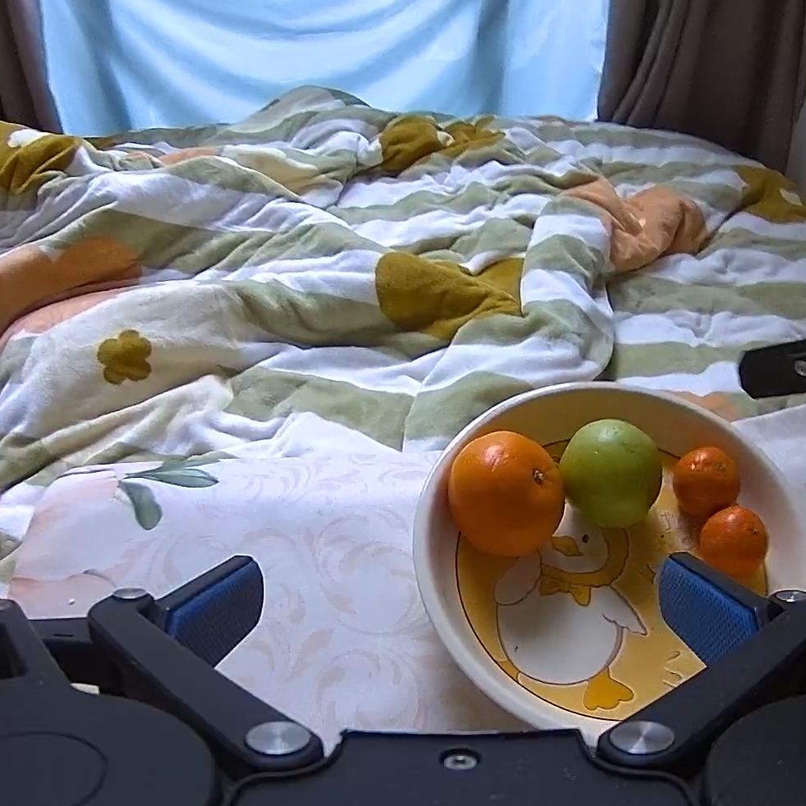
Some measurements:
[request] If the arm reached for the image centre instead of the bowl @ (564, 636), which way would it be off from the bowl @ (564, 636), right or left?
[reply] Left.
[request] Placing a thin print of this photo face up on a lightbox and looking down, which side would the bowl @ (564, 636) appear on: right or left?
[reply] Right.
